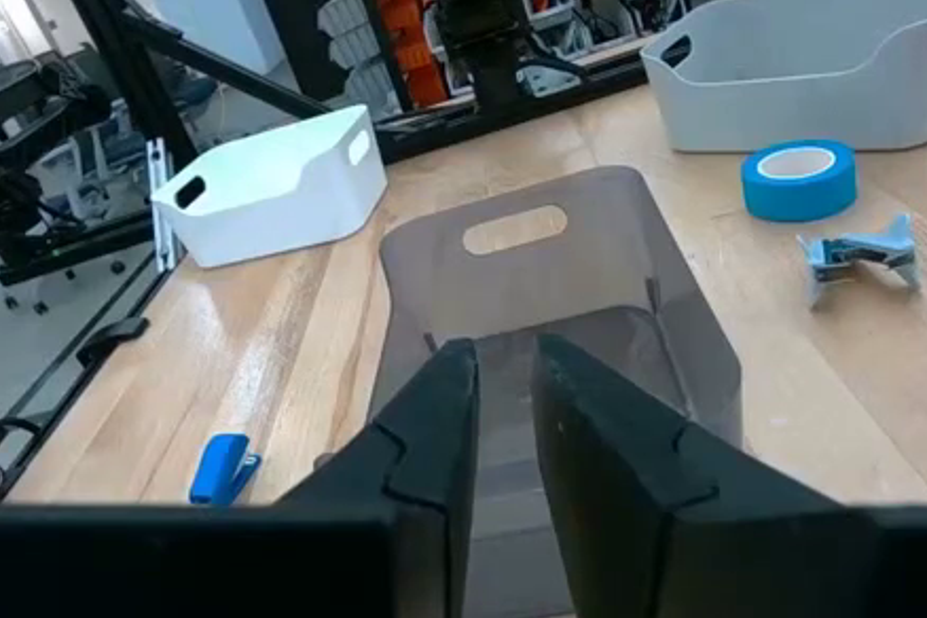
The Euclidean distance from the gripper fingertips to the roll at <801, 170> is 0.372 metres.
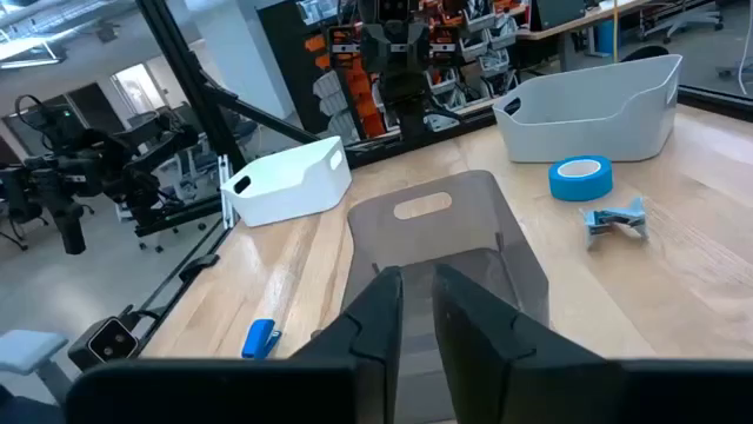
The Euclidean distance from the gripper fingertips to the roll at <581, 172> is 0.372 metres.
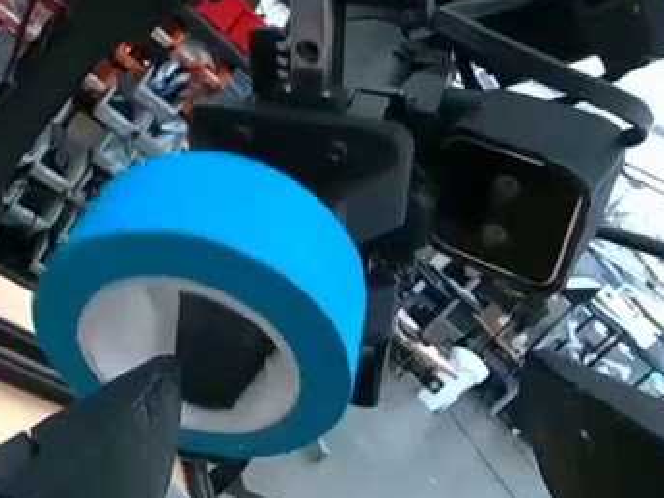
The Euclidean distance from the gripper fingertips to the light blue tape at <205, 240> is 0.034 metres.
